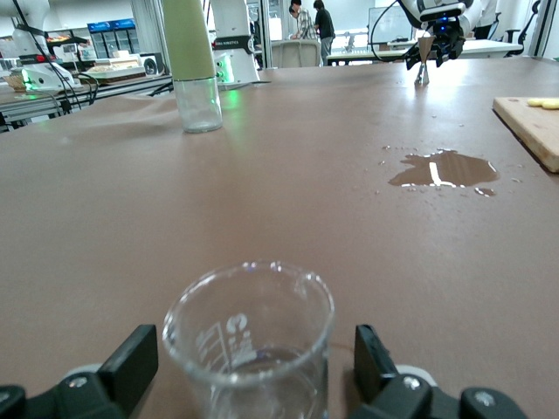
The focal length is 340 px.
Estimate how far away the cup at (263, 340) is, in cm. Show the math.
Actual size ≈ 7.6 cm
Opposite edges: (163, 340), (327, 340)
Size in pixels = 327 - 163 = 164 px
Distance from the camera = focal length × actual size / size in pixels = 340 × 7.6 / 164 = 15.8 cm
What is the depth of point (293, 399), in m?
0.131
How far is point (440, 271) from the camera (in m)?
0.200
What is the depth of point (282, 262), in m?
0.218
